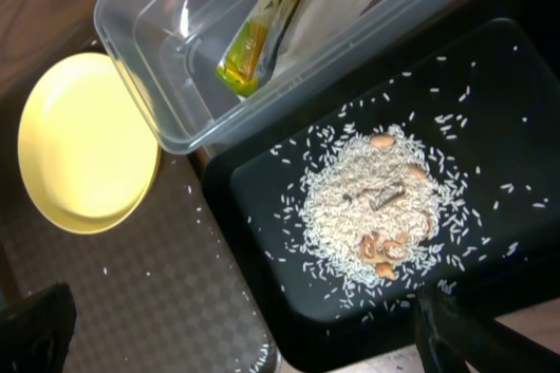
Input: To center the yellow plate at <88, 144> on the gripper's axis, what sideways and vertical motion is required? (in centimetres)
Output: 16.6 cm to the left / 3.9 cm down
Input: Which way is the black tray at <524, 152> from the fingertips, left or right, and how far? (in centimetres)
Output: 19.8 cm to the right
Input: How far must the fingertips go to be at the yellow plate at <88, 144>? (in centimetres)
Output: 33.2 cm
